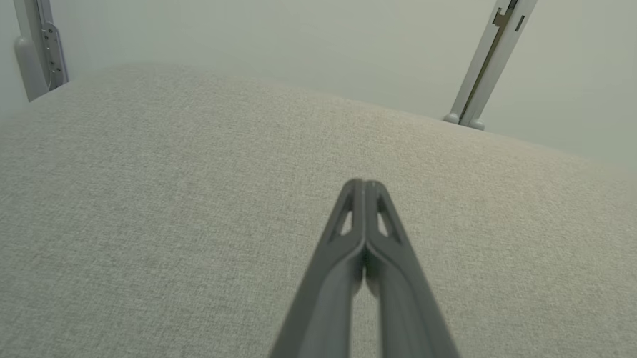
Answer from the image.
Guess how far the point at (608, 221) is from the lens. 13.4 in
How far away does the point at (71, 134) sit from the point where this was shot? 12.6 in
Calculate the distance from the point at (608, 221) to the point at (71, 134). 20.9 in
Depth estimate for the point at (76, 111), please. 13.9 in
